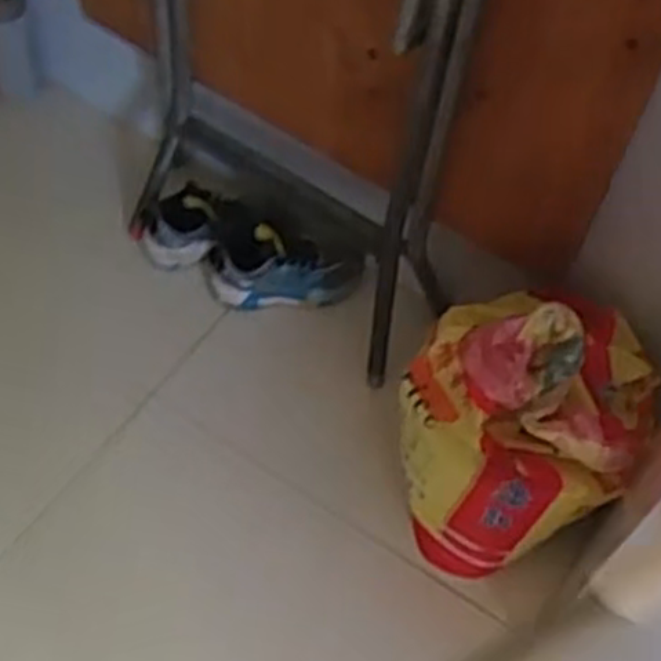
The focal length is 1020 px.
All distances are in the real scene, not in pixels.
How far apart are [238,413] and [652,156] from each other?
0.622 meters

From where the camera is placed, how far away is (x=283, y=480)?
52.92 inches

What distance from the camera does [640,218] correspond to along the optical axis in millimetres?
1221

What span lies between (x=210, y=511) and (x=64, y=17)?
2.561 feet

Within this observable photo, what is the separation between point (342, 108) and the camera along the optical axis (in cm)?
121.0

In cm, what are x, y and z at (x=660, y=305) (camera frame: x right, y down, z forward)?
(41.0, -3.1, 127.2)

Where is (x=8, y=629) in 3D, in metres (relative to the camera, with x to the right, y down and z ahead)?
(-0.418, 0.390, 1.314)

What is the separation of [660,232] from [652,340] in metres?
0.143

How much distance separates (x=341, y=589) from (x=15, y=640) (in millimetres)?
429

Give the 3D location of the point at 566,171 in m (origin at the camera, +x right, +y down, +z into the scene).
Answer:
(0.262, -0.176, 1.139)

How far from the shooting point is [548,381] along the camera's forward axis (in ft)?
3.530

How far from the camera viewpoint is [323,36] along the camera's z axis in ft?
3.769

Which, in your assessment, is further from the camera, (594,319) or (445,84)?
(594,319)

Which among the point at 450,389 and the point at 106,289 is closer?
the point at 450,389

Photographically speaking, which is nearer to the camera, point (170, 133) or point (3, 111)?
point (170, 133)

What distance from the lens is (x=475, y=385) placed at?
1.060 m

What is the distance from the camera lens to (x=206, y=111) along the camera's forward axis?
137.5cm

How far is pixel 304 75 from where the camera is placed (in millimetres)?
1214

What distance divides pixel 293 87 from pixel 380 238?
221 mm

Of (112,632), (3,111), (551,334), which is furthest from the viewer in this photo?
(3,111)

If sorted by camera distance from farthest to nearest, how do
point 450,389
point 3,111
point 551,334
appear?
point 3,111 → point 450,389 → point 551,334

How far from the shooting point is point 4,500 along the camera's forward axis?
65.38 inches

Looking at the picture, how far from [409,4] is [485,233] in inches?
12.80
